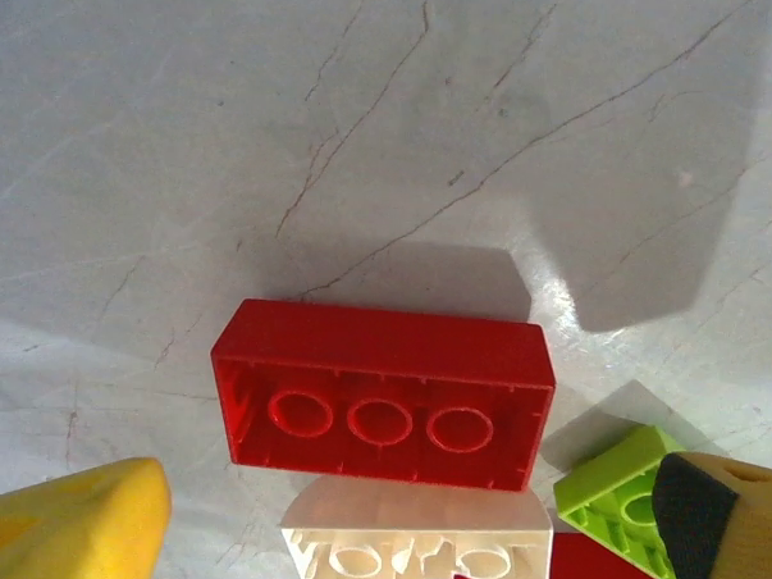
which way do i move the gripper sideways to line up with the red lego @ (334, 390)?
(a) left
(b) right
a
is the small green brick @ (604, 498) left of your jaws?
(a) No
(b) Yes
a
Does pushing the gripper 0.48 in ahead make its fingertips undershoot the small green brick @ (604, 498)?
(a) Yes
(b) No
a
